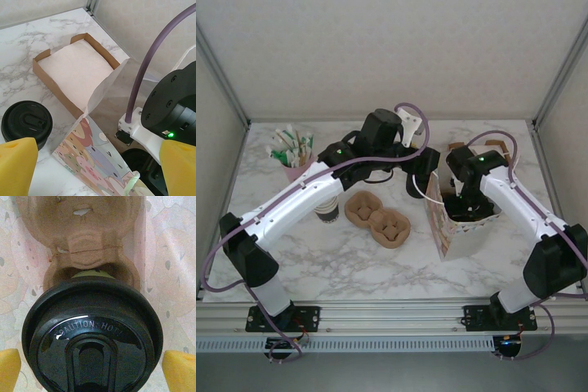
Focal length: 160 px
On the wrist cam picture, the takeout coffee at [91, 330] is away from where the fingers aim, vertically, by 1.2in up.
